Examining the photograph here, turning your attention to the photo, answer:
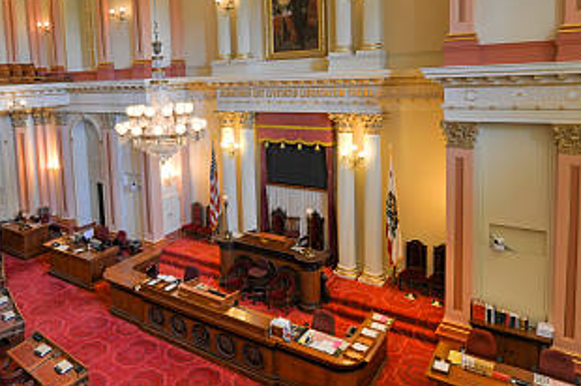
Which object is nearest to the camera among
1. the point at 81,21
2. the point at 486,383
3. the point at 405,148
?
the point at 486,383

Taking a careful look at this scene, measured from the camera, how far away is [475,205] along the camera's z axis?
27.0 feet

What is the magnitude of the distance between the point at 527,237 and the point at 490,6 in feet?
12.0

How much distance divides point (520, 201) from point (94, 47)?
11.3 metres

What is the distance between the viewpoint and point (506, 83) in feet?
24.3

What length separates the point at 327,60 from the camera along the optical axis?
10.3 meters

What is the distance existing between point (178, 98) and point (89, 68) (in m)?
3.87

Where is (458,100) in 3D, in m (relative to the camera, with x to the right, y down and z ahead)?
(2.60, -1.56, 7.82)

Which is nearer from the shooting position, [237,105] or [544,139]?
[544,139]

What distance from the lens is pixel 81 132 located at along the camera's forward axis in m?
13.4

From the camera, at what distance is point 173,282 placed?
897 cm

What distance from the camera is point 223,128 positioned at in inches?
456

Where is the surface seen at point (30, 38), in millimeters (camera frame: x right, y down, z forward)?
(-8370, -4924, 12880)

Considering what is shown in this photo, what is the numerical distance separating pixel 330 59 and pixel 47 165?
31.3 ft

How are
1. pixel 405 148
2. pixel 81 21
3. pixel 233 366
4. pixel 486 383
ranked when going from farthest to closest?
pixel 81 21
pixel 405 148
pixel 233 366
pixel 486 383

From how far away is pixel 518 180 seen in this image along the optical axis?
798 cm

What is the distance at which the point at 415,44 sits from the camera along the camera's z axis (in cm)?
947

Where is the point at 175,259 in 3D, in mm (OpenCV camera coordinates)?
(-3077, 1663, 11875)

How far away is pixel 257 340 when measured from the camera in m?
7.64

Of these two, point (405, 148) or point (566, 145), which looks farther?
point (405, 148)

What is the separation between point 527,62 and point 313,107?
4.25 meters

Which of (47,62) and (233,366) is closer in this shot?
(233,366)

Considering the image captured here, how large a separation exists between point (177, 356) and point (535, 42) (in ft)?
25.0
